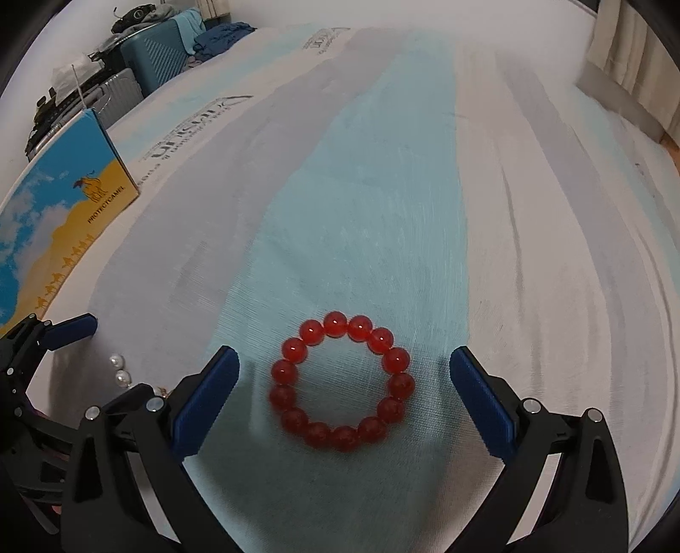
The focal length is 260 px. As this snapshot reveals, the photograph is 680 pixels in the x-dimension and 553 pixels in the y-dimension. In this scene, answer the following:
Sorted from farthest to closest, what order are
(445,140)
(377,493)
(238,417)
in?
(445,140), (238,417), (377,493)

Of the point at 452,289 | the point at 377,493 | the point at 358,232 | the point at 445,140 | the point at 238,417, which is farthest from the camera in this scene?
the point at 445,140

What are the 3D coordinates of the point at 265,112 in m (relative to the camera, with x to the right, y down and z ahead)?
(-0.112, -0.228, 0.297)

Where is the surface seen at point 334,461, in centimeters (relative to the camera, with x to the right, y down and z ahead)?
(-0.6, 9.2, 10.8)

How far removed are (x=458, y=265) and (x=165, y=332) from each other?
7.85 inches

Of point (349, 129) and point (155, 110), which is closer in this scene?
point (349, 129)

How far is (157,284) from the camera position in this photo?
15.6 centimetres

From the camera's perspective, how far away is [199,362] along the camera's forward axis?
0.131m

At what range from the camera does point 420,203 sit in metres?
0.195

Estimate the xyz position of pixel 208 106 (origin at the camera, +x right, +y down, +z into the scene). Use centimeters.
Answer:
(-24.4, -30.3, 34.3)

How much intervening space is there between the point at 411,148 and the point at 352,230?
0.134m

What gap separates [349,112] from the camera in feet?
0.941

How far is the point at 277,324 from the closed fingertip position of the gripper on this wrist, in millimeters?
45

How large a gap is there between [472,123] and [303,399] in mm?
381

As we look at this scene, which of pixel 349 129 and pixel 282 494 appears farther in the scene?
pixel 349 129

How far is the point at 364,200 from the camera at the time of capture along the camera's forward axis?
0.196m

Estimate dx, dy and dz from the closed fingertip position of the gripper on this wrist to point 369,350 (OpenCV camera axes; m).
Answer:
(0.011, 0.003, 0.008)

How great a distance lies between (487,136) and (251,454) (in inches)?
15.87

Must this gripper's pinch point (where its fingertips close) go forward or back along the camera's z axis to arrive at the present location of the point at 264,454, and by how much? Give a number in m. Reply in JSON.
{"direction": "back", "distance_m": 0.020}

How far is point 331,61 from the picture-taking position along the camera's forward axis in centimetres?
44.5

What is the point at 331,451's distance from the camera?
0.111 metres

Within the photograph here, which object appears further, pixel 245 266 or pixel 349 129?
pixel 349 129

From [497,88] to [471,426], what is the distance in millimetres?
632

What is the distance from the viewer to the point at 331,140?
24.6 cm

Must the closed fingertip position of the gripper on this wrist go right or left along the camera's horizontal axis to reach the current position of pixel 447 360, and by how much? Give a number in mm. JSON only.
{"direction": "right", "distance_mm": 54}

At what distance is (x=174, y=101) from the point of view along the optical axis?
0.396 meters

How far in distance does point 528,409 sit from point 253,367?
0.131 metres
